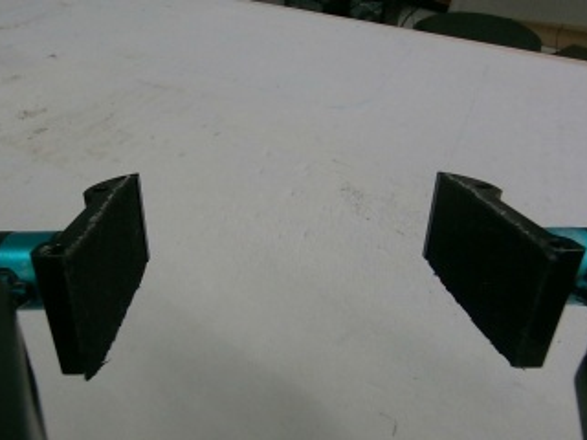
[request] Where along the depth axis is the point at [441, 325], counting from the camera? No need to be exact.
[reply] 18 cm from the camera.
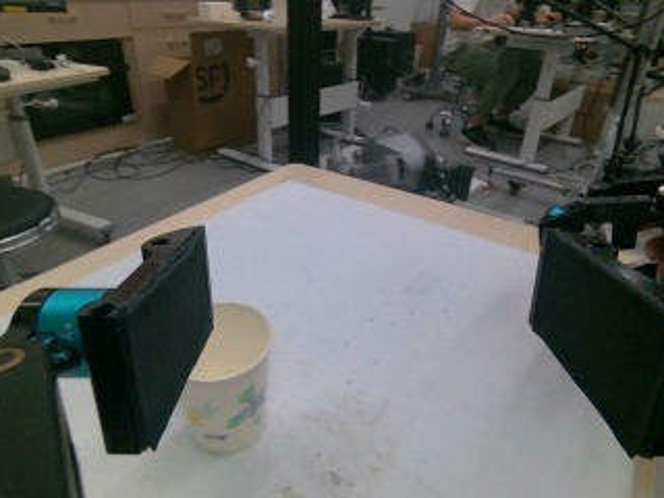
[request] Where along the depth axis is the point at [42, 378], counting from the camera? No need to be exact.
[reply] 6 cm from the camera.
